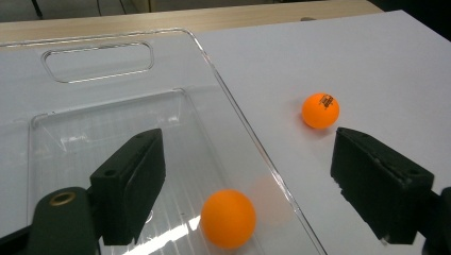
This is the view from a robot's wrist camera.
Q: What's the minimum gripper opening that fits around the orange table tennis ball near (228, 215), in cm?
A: 4.0 cm
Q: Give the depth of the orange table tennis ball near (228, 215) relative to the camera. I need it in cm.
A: 15.9 cm
